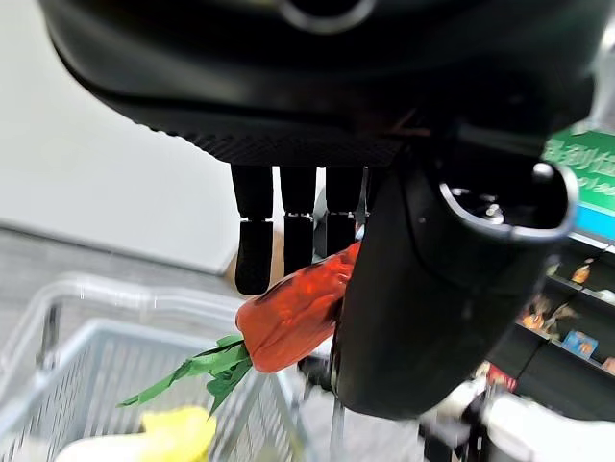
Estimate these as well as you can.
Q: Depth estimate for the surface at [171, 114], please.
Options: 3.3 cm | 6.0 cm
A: 6.0 cm
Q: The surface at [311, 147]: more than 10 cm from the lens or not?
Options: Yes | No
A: No
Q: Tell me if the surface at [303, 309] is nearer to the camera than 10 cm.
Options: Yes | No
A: No
